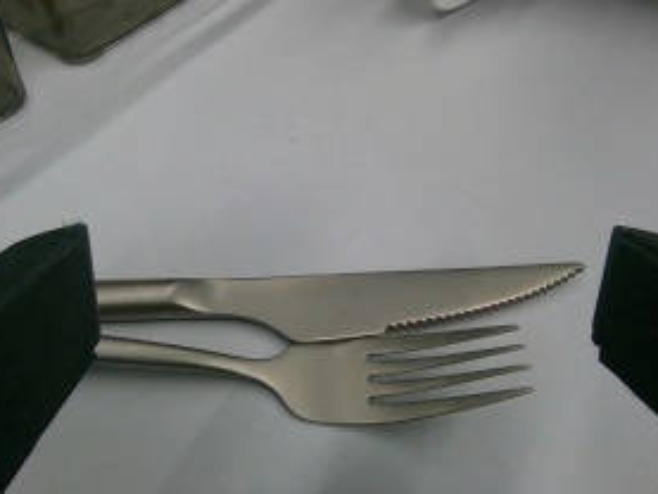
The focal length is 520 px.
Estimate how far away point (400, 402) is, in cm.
13.8
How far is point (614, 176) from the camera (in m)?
0.20
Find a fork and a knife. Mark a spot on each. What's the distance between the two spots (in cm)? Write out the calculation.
Fork: at (338, 381), depth ≈ 14.0 cm
Knife: at (329, 307), depth ≈ 15.3 cm
Gap in the image plane ≈ 1.8 cm
Depth gap = 15.3 - 14.0 = 1.3 cm
Distance = √(gap in the image plane² + depth gap²) = √(1.8² + 1.3²) = 2.2 cm
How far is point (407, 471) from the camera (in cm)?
12.8
